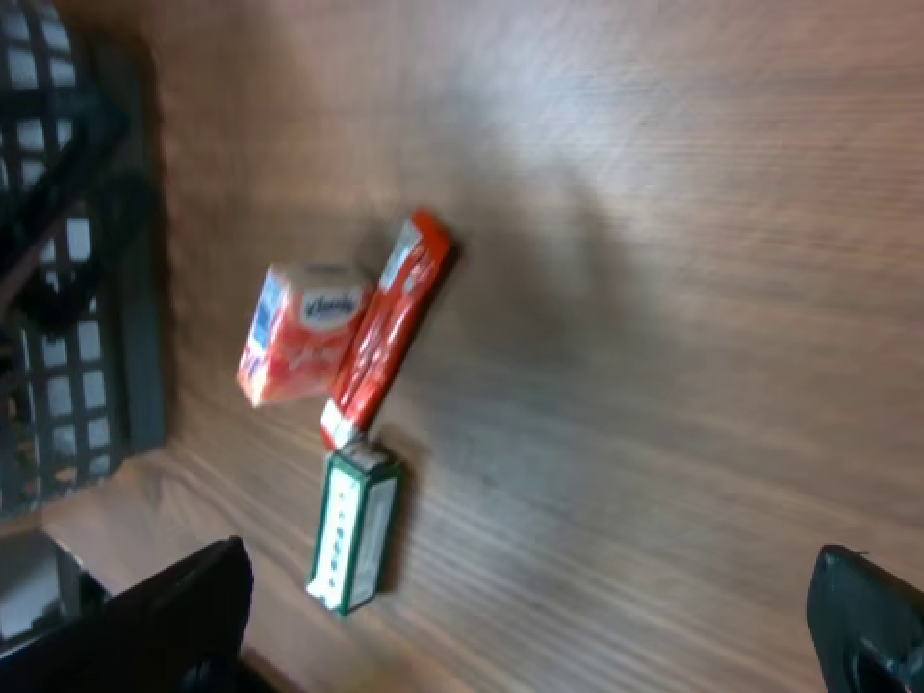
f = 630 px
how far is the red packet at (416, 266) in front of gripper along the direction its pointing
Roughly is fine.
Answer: Close to 8 in.
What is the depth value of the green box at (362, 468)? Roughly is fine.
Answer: Approximately 13 in.
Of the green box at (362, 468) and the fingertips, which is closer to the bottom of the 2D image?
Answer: The fingertips are closer to the bottom edge than the green box at (362, 468).
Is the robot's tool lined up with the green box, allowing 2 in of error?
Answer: no
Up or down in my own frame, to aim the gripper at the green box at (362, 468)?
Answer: Go down.
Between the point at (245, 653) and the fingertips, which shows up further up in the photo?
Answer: In the photo, the fingertips appear further up.
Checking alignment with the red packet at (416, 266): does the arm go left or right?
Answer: Hmm, left.
